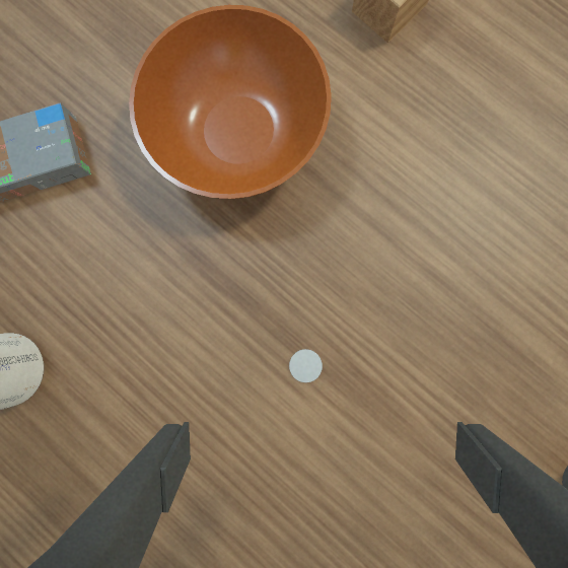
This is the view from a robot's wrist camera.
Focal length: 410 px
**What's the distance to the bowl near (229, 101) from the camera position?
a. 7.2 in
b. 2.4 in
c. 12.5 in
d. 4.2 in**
c

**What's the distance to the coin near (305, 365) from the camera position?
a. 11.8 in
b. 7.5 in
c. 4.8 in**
a

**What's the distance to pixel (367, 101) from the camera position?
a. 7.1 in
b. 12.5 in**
b

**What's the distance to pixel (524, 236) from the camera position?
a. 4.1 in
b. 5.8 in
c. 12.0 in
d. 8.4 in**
c

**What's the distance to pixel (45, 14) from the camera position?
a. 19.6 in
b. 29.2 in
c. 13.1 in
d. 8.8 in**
c

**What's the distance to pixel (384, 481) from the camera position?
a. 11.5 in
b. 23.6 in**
a

